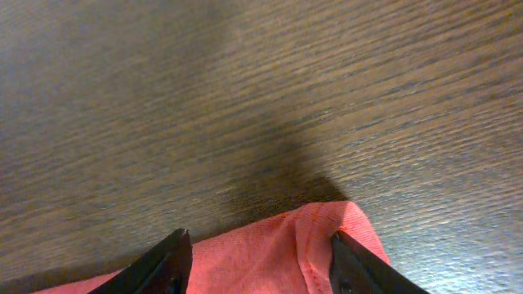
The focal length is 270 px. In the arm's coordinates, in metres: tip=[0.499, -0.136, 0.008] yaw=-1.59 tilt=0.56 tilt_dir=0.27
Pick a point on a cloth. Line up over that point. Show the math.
Cloth: at (270, 257)
Spot straight below the gripper: (264, 235)
Error right in the picture: about 0.002 m
Error up in the picture: about -0.008 m
Picture right, in the arm's axes = (cos(yaw), sin(yaw)) = (cos(-1.59), sin(-1.59)) = (-0.019, -1.000)
Picture up, in the arm's axes = (-sin(yaw), cos(yaw)) = (1.000, -0.019)
Move = error right * picture right + error up * picture up = 0.002 * (-0.019, -1.000) + (-0.008) * (1.000, -0.019) = (-0.008, -0.002) m
New position = tip + move = (0.499, -0.136) + (-0.008, -0.002) = (0.491, -0.138) m
Distance to move = sqrt((-0.008)^2 + (-0.002)^2) = 0.008 m
Lined up before the move (within 0.02 m)? 0.008 < 0.02, so yes
